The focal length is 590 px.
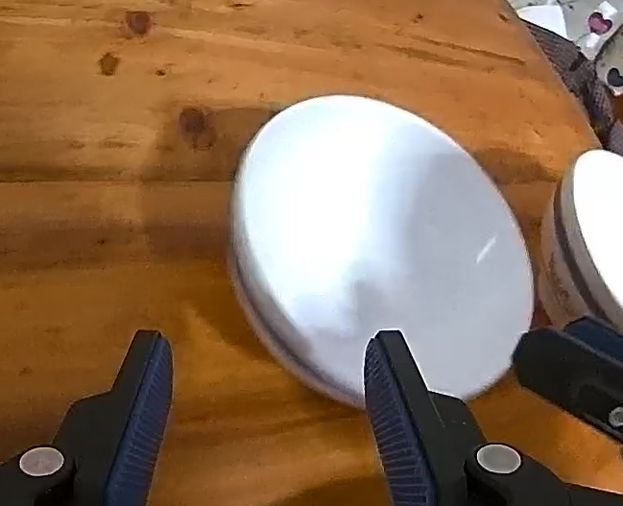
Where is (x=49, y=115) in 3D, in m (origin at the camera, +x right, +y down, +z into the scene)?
(-0.106, -0.055, 0.218)

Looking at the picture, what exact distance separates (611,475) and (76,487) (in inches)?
10.88

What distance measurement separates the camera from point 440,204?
213 millimetres

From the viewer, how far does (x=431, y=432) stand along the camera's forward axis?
0.088m

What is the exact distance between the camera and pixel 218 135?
252 mm

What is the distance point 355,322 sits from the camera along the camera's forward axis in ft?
0.569

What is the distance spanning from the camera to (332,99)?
200mm

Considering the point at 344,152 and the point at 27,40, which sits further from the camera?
the point at 27,40

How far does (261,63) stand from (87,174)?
0.377 ft

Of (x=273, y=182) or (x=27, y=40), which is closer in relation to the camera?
(x=273, y=182)

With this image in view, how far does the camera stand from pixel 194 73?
0.866 ft

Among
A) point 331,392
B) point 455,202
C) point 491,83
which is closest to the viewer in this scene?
point 331,392

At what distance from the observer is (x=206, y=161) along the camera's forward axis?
24.3cm

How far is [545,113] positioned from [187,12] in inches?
10.24

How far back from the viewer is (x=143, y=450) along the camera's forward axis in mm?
92

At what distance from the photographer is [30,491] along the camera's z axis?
72mm

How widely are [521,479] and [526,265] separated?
0.143 meters

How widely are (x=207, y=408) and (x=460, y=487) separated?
132 millimetres

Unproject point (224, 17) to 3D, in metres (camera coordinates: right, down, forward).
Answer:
(-0.045, -0.124, 0.292)

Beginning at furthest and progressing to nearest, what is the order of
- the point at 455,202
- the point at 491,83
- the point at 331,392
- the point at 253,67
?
the point at 491,83 > the point at 253,67 > the point at 455,202 > the point at 331,392

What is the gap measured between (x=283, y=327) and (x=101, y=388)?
2.76 inches

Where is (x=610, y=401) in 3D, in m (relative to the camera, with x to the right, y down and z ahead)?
(0.078, 0.040, 0.136)

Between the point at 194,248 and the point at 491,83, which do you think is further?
the point at 491,83
